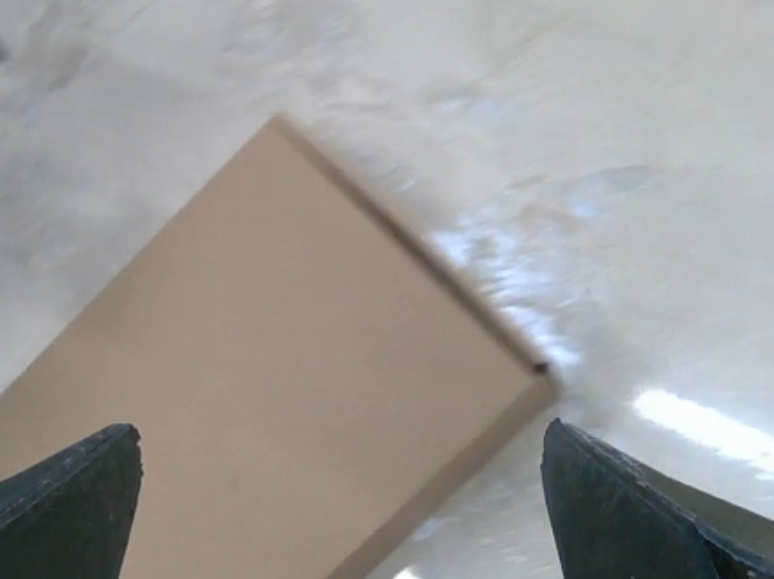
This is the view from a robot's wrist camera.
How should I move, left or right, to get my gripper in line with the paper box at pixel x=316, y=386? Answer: Left
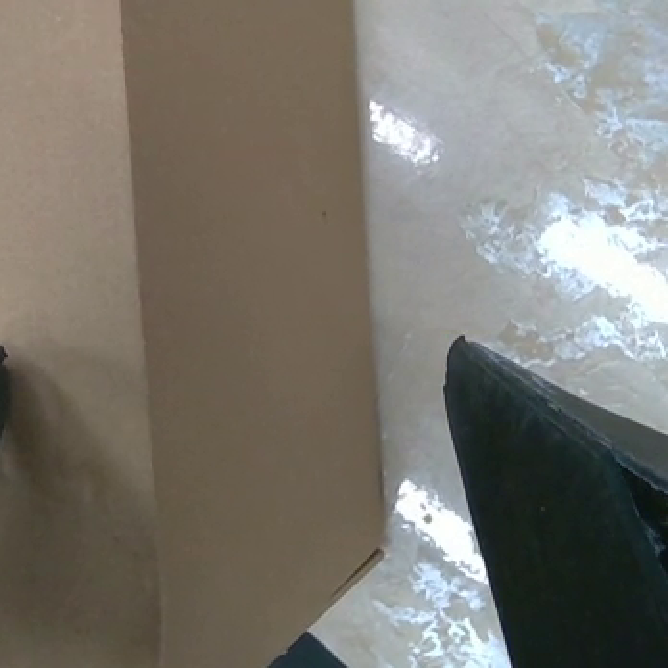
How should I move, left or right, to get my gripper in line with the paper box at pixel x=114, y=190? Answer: Left
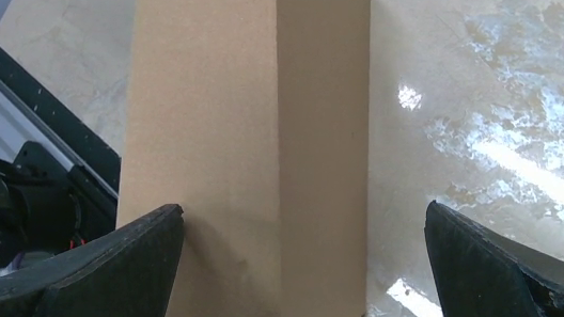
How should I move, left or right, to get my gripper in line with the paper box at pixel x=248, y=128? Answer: Left
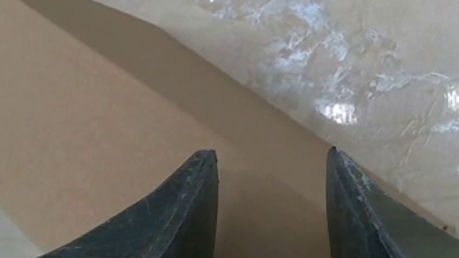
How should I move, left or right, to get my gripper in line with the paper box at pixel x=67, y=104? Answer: Left
